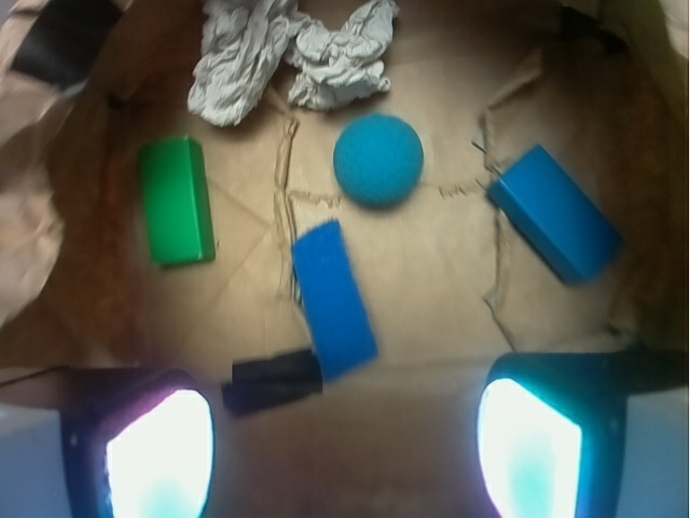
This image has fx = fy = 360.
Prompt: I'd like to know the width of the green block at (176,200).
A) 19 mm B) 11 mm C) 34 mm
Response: C

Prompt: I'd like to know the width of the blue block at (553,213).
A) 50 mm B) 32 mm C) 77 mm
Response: B

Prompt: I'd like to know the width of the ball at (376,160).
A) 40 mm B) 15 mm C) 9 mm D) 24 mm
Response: A

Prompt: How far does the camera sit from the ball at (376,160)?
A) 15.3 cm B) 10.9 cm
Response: A

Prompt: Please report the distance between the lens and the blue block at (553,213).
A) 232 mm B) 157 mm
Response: B

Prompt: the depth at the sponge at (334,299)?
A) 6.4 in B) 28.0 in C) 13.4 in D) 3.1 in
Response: A

